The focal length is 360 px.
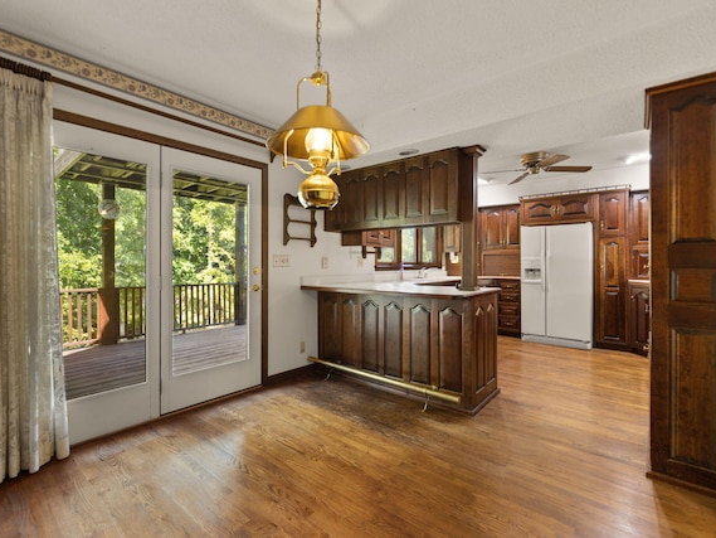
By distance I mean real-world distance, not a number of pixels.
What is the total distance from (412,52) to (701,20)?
148 centimetres

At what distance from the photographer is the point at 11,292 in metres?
1.96

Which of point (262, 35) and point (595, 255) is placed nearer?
point (262, 35)

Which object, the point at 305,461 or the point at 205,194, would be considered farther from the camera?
the point at 205,194

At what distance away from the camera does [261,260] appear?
349cm

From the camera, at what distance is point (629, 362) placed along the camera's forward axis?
4.45 metres

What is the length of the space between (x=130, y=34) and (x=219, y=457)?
2.61 meters

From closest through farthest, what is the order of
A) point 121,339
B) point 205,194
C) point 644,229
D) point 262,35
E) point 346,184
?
point 262,35 → point 121,339 → point 205,194 → point 346,184 → point 644,229

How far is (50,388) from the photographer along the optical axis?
2.10m

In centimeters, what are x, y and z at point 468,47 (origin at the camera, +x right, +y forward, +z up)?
(68, 227, 137)

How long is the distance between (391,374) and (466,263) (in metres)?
1.26

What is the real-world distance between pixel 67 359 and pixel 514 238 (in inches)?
236

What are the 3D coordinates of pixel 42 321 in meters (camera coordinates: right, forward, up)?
(-1.87, 2.07, -0.31)

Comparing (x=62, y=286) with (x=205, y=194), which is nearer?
(x=62, y=286)

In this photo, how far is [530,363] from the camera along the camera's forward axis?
4.42 m

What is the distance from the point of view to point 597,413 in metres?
2.98

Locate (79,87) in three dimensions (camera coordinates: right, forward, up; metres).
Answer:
(-1.81, 2.29, 1.18)

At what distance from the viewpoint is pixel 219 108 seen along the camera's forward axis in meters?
3.02

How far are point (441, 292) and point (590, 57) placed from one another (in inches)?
73.6

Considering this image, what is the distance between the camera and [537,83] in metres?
2.49

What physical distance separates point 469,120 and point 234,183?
2.08 m

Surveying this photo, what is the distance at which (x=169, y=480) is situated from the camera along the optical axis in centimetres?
202

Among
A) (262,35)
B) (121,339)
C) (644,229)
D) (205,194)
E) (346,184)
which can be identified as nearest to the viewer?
(262,35)
